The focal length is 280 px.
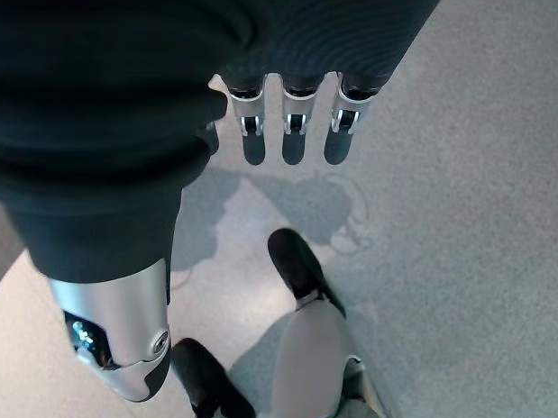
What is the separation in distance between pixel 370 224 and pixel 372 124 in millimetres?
175

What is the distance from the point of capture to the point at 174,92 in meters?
0.061

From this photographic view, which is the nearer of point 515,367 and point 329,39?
point 329,39

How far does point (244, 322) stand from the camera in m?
0.532

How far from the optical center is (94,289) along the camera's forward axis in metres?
0.081

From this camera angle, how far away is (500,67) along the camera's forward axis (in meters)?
0.492

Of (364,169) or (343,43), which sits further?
(364,169)

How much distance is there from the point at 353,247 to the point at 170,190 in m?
0.465

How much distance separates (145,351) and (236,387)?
1.659ft

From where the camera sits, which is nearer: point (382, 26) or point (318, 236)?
point (382, 26)

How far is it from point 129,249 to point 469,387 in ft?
1.894

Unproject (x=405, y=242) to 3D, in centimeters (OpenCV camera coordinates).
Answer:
(21.1, 5.7, 49.1)

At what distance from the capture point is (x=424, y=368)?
468 millimetres

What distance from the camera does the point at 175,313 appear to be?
21.89 inches

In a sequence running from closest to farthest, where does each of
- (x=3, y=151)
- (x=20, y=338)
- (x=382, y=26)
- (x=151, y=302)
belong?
(x=3, y=151)
(x=382, y=26)
(x=151, y=302)
(x=20, y=338)

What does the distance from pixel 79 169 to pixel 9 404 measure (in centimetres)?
90.0

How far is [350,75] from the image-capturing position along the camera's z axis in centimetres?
10.2

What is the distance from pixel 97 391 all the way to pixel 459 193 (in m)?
0.784

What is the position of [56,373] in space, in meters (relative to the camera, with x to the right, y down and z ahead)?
(-0.481, 0.356, 0.578)

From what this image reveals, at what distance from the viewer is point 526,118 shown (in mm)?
479

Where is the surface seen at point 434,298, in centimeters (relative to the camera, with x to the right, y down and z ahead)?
(25.2, 14.7, 47.7)

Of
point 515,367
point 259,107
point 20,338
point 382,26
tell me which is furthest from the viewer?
point 20,338

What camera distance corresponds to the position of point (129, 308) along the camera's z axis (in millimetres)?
90
